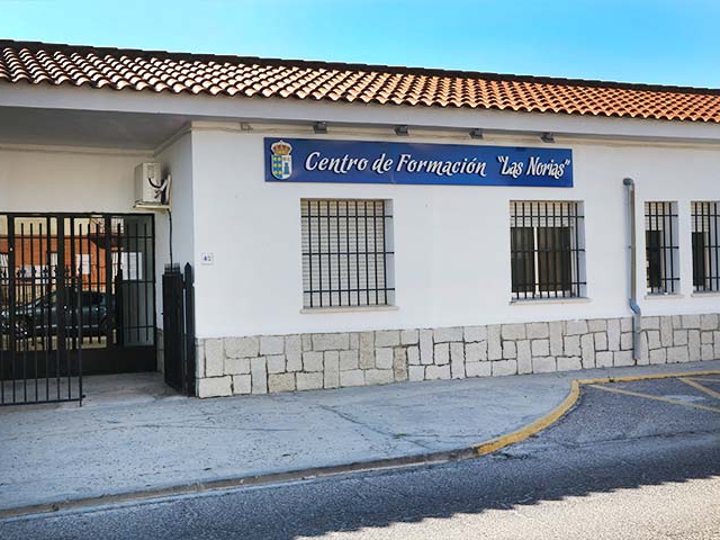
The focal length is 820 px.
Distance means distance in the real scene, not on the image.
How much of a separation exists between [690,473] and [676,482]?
355mm

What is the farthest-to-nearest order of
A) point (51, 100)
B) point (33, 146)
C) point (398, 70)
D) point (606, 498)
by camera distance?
point (398, 70)
point (33, 146)
point (51, 100)
point (606, 498)

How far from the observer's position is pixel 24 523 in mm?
5749

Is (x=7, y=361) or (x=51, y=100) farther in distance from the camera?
(x=7, y=361)

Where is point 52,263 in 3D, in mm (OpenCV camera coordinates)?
(-4581, -92, 12135)

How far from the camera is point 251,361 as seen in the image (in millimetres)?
10614

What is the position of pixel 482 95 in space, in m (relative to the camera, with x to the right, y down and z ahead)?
(1.84, -2.63, 12.40)

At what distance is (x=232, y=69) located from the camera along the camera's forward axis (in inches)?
480

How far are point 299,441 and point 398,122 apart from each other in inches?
191

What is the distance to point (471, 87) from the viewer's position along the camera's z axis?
43.9 feet

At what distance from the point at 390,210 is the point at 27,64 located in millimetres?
5169

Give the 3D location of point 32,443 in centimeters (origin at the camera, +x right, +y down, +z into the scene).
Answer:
(-321, 170, 797)

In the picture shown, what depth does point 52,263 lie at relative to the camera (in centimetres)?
1213

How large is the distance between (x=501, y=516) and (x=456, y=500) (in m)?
0.53

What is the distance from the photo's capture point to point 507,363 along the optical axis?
39.6ft

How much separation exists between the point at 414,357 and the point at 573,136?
4.17 meters

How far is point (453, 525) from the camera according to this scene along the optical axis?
5.40 m

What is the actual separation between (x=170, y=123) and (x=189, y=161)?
1.79 ft

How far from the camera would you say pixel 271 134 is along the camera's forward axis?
35.4ft

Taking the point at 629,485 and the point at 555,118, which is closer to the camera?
the point at 629,485

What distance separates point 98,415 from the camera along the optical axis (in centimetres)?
932

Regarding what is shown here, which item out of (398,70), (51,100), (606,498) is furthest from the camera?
(398,70)

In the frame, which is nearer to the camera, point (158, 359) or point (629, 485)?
point (629, 485)
